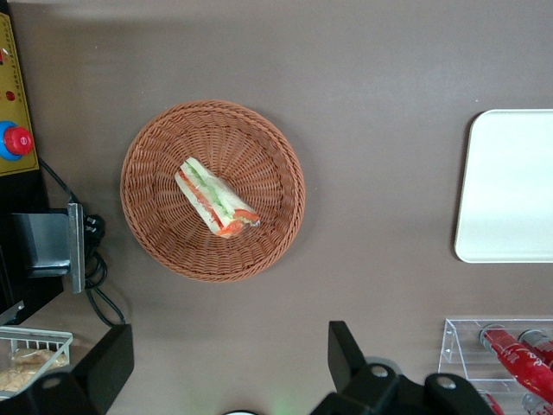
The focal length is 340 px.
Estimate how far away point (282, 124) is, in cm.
55.0
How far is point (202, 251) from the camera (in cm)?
59.5
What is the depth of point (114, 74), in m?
0.534
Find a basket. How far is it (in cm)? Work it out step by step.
Position in the image: (221, 133)
Endpoints: (121, 191), (304, 191)
Size in pixels = 304 - 121 = 183 px
Physical size ≈ 28.9 cm
Depth = focal length × physical size / size in pixels = 340 × 28.9 / 183 = 53.7 cm
